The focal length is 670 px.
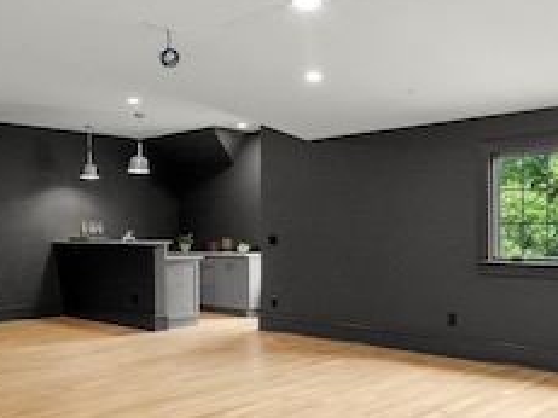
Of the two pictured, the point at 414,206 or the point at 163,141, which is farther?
the point at 163,141

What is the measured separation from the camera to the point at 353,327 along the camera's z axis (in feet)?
25.4

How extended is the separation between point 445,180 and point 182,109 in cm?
301

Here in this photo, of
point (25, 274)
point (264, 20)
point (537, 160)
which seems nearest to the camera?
point (264, 20)

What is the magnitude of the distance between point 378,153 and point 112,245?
3.65m

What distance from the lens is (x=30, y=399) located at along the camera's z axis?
4.70m

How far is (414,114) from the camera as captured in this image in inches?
272

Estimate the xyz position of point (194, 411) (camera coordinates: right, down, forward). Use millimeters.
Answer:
(-589, 1387, 4465)

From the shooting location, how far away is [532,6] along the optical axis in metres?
4.10

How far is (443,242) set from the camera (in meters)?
7.14

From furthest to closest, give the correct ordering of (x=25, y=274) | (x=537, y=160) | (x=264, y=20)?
(x=25, y=274) → (x=537, y=160) → (x=264, y=20)

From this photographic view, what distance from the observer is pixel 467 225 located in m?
7.01

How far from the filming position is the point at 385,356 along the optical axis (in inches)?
271

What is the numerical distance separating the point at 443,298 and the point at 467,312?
11.6 inches

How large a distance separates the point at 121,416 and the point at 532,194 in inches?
177

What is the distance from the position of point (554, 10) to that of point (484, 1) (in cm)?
45

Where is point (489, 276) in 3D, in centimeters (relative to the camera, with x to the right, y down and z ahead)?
(202, 69, 681)

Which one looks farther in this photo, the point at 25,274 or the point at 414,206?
the point at 25,274

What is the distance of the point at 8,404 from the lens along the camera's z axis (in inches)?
179

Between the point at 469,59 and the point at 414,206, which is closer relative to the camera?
the point at 469,59

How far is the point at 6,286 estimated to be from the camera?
8.94 m

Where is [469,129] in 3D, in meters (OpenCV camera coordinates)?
(1.88, -0.78, 7.07)

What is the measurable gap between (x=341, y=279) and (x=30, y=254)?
176 inches
